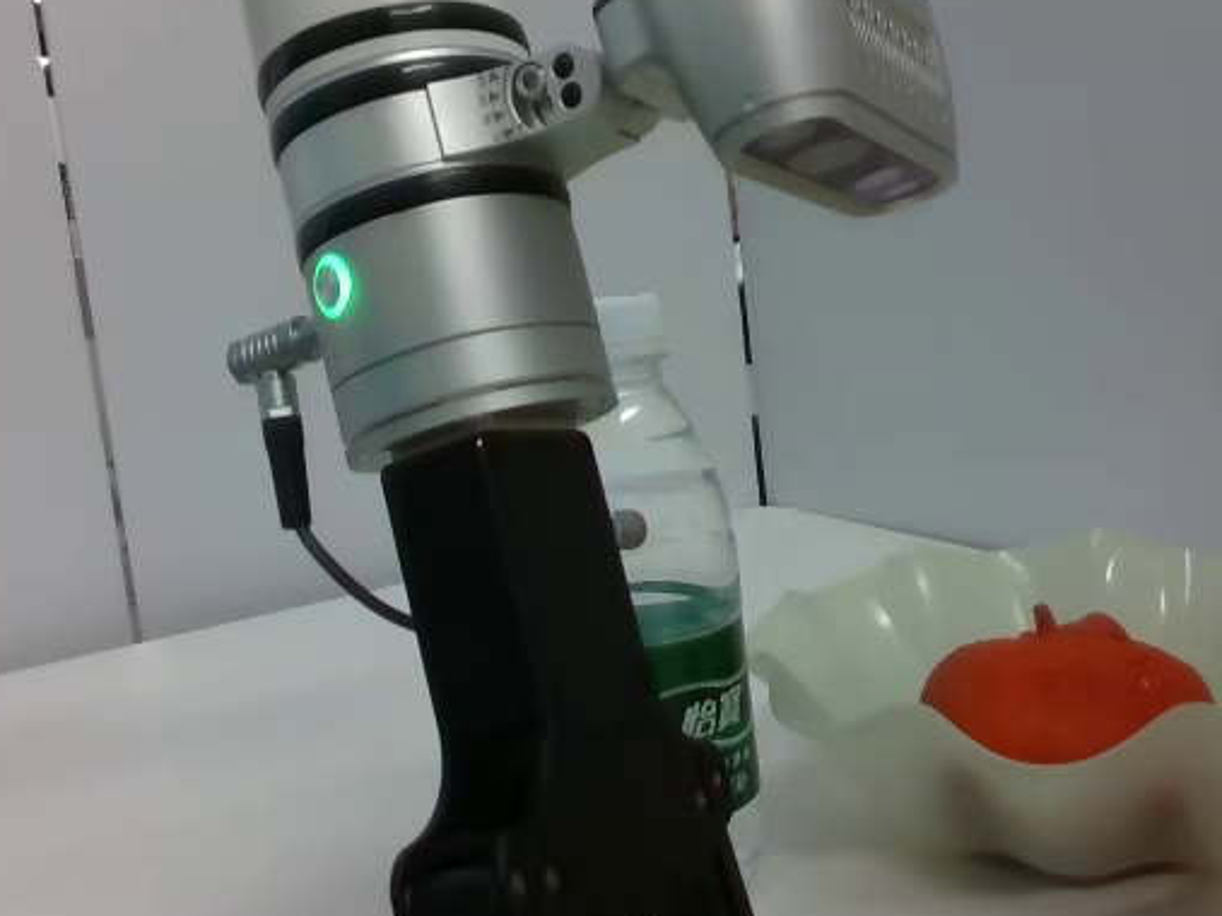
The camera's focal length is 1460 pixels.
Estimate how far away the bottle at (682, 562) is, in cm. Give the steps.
Physical size ~ 17.5 cm
Opposite edges: (612, 299), (759, 849)
Size in the image = sqrt((759 - 612)**2 + (849 - 299)**2) = 569 px
Depth = focal length * physical size / size in the image = 1460 * 17.5 / 569 = 44.9 cm
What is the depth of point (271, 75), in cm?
26.7
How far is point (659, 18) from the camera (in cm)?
24.3
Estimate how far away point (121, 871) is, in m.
0.495
